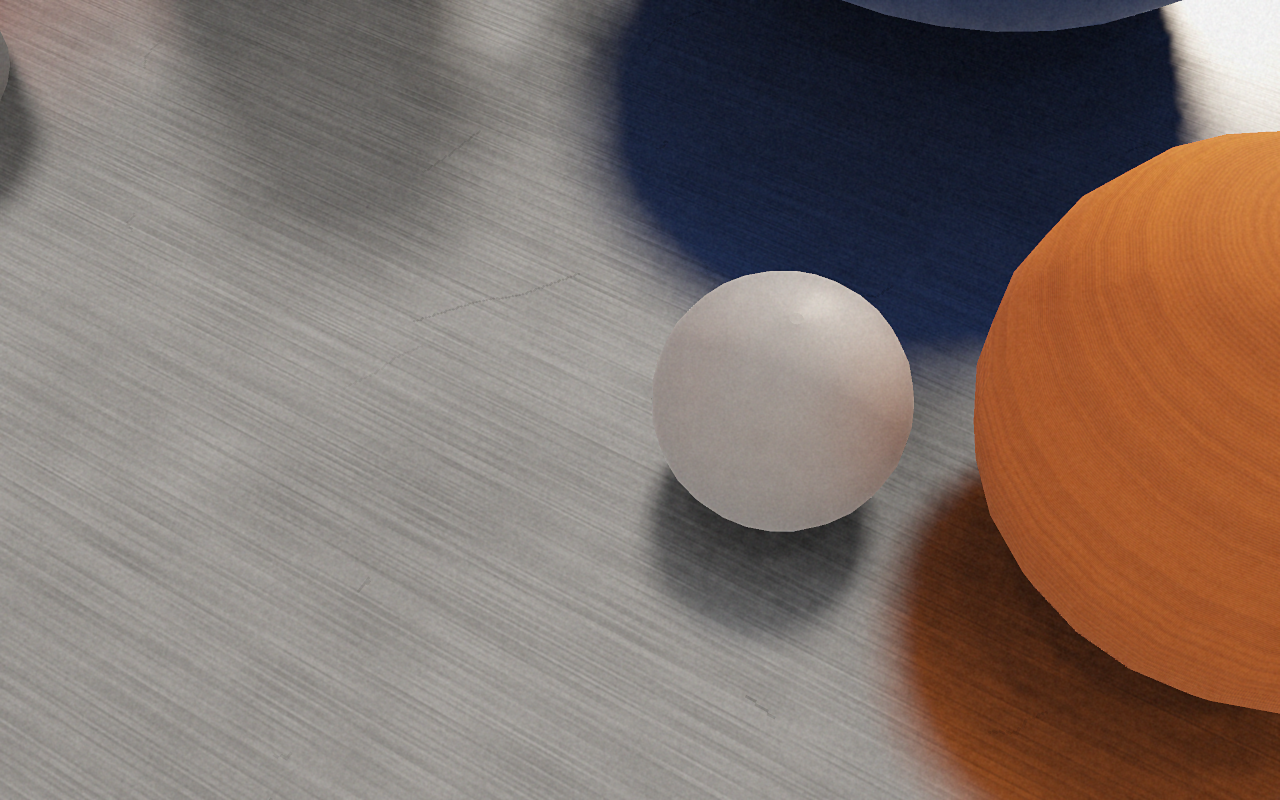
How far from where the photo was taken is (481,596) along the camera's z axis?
20.5cm

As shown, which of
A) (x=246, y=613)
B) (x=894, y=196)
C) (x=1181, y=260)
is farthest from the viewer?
(x=894, y=196)

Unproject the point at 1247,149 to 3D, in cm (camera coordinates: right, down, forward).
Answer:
(7.7, -3.2, 16.9)

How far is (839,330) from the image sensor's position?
0.187 metres

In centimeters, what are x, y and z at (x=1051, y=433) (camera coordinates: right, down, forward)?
(5.1, 0.4, 16.6)

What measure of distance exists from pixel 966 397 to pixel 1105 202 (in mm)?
61

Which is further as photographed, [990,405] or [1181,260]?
[990,405]

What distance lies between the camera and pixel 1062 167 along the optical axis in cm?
26.2

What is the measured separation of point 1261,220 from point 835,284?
0.060 metres

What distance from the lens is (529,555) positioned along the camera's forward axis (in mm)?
209

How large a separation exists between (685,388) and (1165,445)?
0.216 feet

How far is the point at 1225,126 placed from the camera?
270 millimetres

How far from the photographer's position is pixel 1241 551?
0.496 feet

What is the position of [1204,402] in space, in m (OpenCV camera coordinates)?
(0.064, 0.000, 0.151)

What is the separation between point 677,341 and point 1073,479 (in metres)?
0.061

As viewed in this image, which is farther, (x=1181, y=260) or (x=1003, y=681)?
(x=1003, y=681)

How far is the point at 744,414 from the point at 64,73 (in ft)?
0.568

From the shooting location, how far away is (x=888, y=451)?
0.191 metres

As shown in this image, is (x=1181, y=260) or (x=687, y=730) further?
(x=687, y=730)

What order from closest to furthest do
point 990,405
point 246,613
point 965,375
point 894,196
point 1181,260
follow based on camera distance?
point 1181,260
point 990,405
point 246,613
point 965,375
point 894,196

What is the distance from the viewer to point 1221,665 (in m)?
0.163

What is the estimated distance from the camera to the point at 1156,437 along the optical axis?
0.154 metres

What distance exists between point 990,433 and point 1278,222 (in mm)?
45
